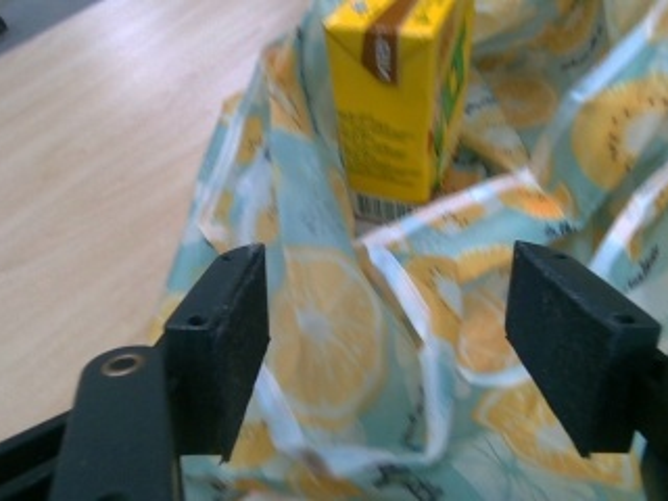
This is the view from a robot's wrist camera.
distance point (63, 399) and point (531, 86)
(Unit: cm) Roughly is fine. Say it as you would aloud.
=> Twenty-nine centimetres
how far away is point (63, 399) from the camera in this shot
(Unit: cm) Roughly is fine. Say it as you would aloud.
=> Twenty-one centimetres
Please report the distance between the lens and point (117, 322). (Unit: cm) Roughly is fine. Say it as you would aloud.
=> Twenty-three centimetres
Does point (40, 395) appear closer to the camera than point (26, 136) in this picture?
=> Yep
Where along the depth axis is point (531, 86), counting from the camera, in cm? Roughly is fine. Say it as you would aloud.
=> Twenty-six centimetres
Give the depth of point (59, 399) relative to the camera. (Unit: cm) Roughly is fine. Say it as you would aloud.
=> Twenty-one centimetres
